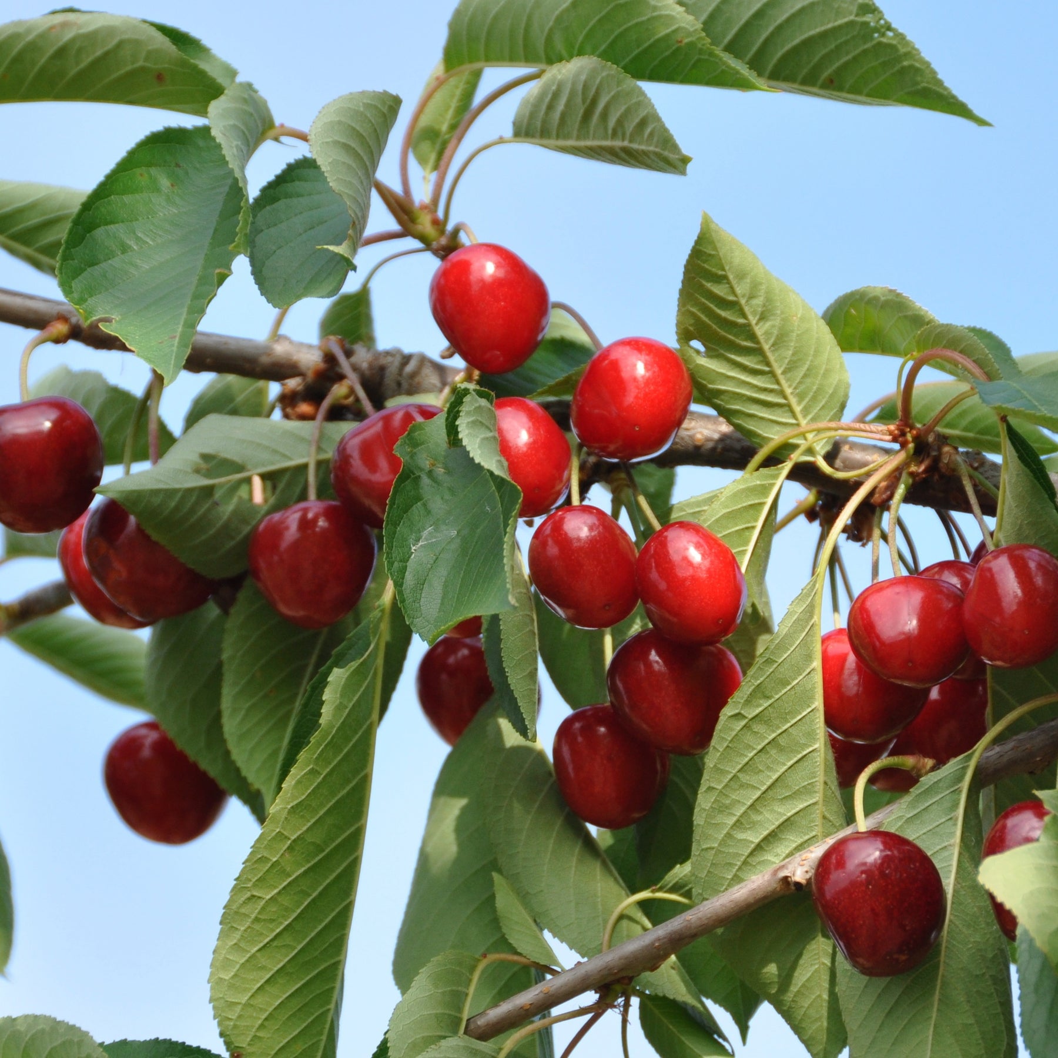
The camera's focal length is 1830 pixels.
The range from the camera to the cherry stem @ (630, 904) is 34.6 centimeters.
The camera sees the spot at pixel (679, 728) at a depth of 32.6 centimeters.
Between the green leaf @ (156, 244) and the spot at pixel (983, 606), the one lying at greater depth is the green leaf @ (156, 244).
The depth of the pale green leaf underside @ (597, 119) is 35.7 centimeters.
